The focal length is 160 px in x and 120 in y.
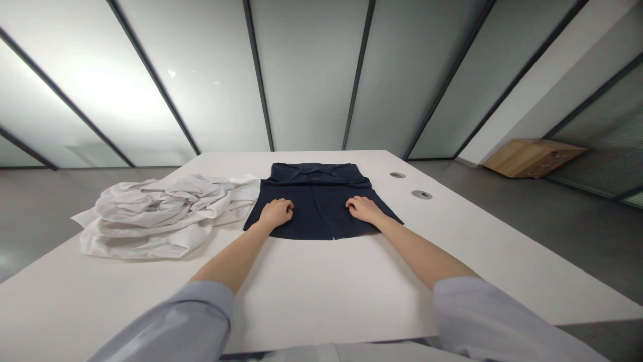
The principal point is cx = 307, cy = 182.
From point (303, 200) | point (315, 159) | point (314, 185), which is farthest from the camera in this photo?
point (315, 159)

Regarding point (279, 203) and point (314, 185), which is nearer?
point (279, 203)

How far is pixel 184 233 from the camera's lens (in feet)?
1.290

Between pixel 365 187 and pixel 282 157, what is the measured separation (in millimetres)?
515

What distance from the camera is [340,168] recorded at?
78.6cm

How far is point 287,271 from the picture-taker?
33.0 centimetres

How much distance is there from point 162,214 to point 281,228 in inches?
11.97

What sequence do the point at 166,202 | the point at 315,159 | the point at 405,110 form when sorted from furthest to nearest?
the point at 405,110 → the point at 315,159 → the point at 166,202

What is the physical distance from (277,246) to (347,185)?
391 millimetres

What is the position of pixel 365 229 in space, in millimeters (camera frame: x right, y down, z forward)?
(161, 175, 434)

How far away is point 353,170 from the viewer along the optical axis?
30.10 inches

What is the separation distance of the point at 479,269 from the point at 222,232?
64.9 cm

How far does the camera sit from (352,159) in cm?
89.3

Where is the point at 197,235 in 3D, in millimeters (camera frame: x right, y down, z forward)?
(-270, 175, 381)

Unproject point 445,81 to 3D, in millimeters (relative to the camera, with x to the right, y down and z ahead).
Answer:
(1455, -1400, 1643)

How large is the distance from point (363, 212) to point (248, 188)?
0.419 metres

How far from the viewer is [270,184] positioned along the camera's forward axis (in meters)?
0.627

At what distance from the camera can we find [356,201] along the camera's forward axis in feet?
1.572

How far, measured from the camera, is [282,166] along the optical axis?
0.790m

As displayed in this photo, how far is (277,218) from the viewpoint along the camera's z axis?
415 mm

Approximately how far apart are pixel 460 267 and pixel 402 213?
230 millimetres

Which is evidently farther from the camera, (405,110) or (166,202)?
(405,110)

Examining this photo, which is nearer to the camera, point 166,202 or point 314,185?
point 166,202
